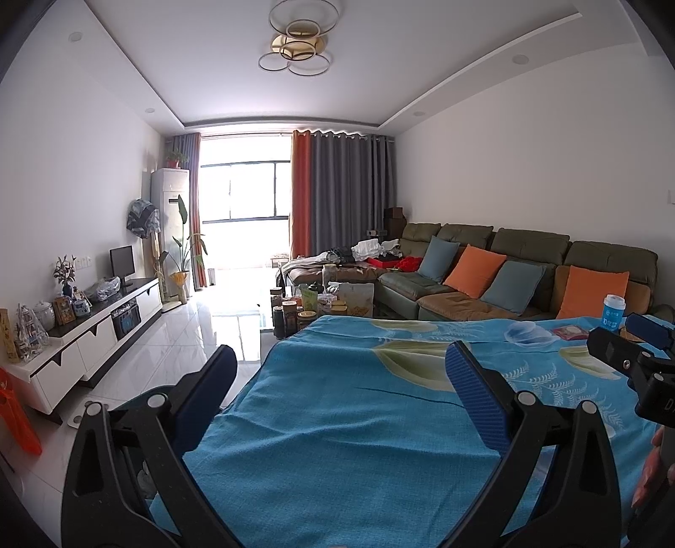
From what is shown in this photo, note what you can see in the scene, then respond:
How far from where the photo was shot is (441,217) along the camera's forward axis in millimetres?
2899

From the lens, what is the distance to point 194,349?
5.757 ft

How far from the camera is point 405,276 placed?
2.380m

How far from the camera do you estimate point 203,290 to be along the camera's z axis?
3.384 m

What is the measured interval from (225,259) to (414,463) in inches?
164.22

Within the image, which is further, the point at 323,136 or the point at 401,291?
the point at 323,136

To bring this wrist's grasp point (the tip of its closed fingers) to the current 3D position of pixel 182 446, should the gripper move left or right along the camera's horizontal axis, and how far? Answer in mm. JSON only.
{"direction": "left", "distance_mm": 48}

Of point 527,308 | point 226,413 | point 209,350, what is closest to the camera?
point 226,413

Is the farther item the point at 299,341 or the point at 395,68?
the point at 395,68

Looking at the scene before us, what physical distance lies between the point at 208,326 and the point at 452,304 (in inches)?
83.38

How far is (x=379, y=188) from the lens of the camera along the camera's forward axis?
154.68 inches

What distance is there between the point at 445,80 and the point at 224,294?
11.967 ft

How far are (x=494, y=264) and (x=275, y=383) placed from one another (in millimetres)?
1875

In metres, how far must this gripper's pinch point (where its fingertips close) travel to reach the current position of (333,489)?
0.127

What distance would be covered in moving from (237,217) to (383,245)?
226.4 centimetres

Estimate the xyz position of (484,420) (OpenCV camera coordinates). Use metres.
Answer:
(0.049, 0.051, 0.068)

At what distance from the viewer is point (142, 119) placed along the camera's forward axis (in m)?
2.094

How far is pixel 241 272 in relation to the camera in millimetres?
3900

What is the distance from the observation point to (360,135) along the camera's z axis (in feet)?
12.141

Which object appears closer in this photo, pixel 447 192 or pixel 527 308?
pixel 527 308

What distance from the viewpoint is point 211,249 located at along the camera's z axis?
147.72 inches

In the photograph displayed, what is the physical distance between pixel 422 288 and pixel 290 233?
233.2 cm

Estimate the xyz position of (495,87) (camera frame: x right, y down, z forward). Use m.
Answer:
(1.511, -1.799, 1.700)

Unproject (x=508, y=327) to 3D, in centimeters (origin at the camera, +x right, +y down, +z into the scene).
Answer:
(31.8, 10.5, 41.0)

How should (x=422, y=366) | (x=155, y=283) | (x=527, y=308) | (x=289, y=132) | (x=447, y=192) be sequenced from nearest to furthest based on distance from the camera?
(x=422, y=366) < (x=527, y=308) < (x=155, y=283) < (x=447, y=192) < (x=289, y=132)

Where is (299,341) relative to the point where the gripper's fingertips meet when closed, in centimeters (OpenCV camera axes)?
(-5.9, 6.7, 23.6)

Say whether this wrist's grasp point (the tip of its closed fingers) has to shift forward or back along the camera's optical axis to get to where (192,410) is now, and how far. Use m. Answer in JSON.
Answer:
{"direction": "back", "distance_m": 0.066}
